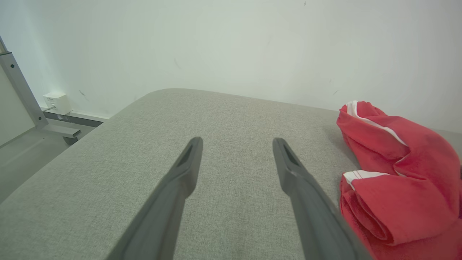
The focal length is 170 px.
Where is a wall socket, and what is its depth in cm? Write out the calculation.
Pixel: (54, 101)
Endpoints: (53, 92), (64, 114)
Span in pixels = sqrt((64 - 53)^2 + (114 - 92)^2) = 25 px
Real span ≈ 11.4 cm
Distance from the camera = focal length * real span / span in pixels = 170 * 11.4 / 25 = 77.5 cm
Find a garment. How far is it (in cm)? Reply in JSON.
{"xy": [400, 173], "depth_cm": 22.0}
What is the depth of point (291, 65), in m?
0.586
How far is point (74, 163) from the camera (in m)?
0.246
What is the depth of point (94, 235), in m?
0.167
